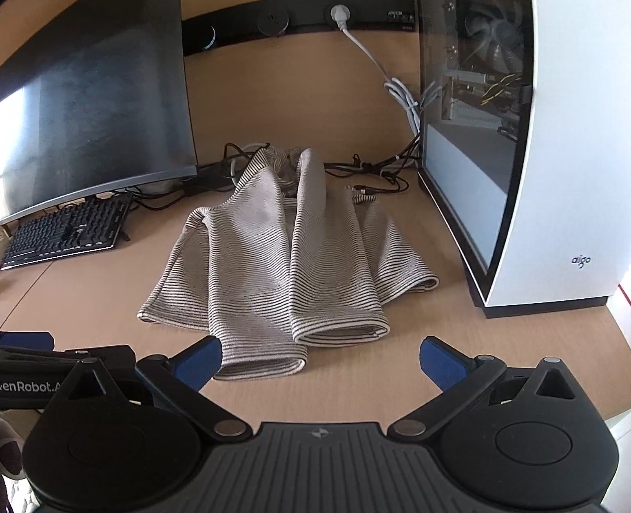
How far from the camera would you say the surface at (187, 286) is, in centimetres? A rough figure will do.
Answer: Roughly 33cm from the viewpoint.
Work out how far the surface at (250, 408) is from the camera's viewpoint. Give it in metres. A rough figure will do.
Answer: Around 0.22m.
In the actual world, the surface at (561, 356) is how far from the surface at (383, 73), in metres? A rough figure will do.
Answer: Looks like 0.52m.
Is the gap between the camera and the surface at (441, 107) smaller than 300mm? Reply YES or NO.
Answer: NO
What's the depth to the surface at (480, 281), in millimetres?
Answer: The depth is 270mm.
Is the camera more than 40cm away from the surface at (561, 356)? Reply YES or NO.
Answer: NO
